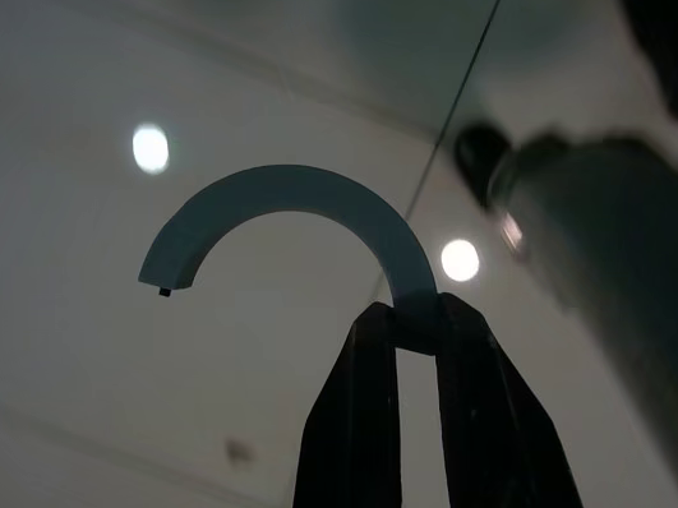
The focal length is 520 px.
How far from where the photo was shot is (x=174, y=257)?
0.334 feet

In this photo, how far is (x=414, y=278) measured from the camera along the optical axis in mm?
103

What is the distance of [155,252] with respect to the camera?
0.102m

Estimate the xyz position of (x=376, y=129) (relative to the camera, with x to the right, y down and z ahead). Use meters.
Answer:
(0.044, -0.145, 0.600)

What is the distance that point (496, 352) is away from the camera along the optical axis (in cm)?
8.4

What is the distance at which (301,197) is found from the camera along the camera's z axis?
10.3 centimetres

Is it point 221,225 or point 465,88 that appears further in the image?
point 465,88

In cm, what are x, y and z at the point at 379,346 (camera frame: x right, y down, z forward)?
(0.7, 1.6, 8.8)

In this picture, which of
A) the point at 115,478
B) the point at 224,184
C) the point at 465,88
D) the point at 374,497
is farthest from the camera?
the point at 115,478

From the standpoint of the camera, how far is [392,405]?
3.06 inches

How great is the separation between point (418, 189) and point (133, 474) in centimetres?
60.0

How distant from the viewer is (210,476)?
77.4cm

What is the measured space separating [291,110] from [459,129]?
19.5cm

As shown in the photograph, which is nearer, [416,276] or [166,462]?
[416,276]

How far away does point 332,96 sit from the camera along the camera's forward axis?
0.594 m

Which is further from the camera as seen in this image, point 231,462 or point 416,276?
point 231,462

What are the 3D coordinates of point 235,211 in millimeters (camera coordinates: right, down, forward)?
(-20, -8, 101)

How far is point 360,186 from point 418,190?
0.521 m

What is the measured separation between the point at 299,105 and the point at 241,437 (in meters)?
0.467

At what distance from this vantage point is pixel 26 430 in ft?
2.646

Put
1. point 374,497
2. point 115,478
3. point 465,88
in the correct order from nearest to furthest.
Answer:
point 374,497, point 465,88, point 115,478

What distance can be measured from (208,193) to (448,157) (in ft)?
1.746

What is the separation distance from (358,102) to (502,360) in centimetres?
54.6
